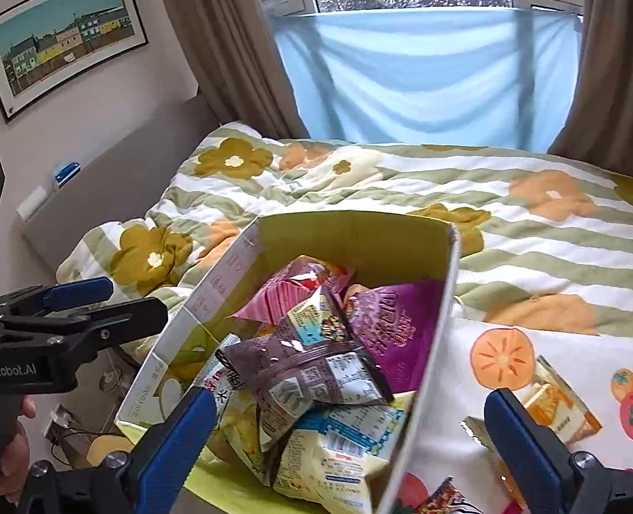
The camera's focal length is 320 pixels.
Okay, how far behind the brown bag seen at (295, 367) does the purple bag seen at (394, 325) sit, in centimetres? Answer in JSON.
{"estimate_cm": 4.7}
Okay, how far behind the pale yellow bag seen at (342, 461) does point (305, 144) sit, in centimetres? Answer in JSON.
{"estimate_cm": 108.7}
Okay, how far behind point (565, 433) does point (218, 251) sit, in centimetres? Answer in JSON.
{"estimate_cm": 70.1}
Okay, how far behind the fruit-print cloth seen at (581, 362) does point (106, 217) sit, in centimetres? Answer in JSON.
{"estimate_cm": 71.0}
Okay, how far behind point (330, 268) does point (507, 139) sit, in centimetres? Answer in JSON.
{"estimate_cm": 76.3}
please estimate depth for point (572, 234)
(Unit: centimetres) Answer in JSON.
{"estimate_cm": 58.9}
